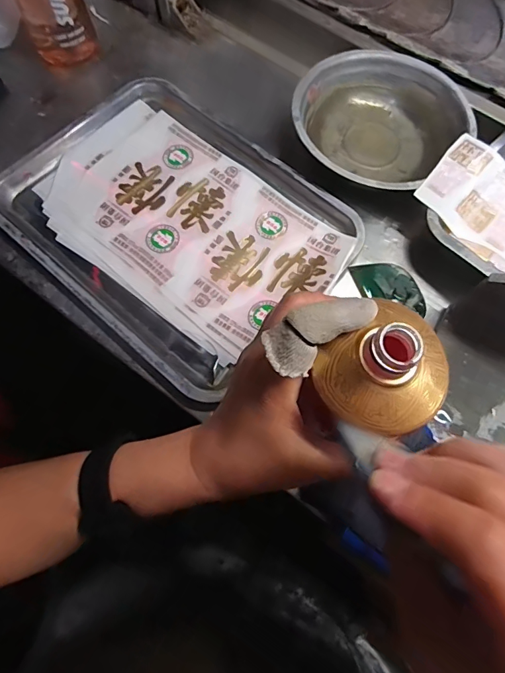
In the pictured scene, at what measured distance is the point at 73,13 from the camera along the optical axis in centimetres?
48.7

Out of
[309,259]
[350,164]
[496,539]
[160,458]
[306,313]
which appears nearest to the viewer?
[496,539]

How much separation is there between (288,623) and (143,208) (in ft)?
1.327

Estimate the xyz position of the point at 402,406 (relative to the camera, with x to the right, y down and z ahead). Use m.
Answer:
(0.080, 0.036, 0.229)

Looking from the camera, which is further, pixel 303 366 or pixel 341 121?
pixel 341 121

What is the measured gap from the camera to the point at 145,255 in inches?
17.34

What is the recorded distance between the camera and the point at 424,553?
0.185 metres

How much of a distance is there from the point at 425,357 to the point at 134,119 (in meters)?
0.447

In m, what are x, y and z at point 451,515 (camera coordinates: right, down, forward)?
(0.071, 0.062, 0.157)

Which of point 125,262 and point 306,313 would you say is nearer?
point 306,313

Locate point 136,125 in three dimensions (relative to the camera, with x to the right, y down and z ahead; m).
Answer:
(-0.141, -0.257, 0.491)

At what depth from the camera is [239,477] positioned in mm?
270

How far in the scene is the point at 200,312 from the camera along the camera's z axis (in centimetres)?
42.4

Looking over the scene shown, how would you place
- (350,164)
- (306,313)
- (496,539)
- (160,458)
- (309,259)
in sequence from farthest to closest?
(350,164)
(309,259)
(160,458)
(306,313)
(496,539)

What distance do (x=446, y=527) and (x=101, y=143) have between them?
502 mm

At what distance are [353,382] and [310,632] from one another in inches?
9.38

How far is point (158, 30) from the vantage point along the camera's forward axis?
558mm

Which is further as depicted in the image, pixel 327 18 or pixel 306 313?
pixel 327 18

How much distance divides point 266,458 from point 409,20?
0.614 meters

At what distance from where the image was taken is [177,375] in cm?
39.1

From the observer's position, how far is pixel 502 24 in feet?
1.734

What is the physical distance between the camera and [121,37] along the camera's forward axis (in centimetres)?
55.1

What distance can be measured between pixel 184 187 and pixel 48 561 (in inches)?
14.12
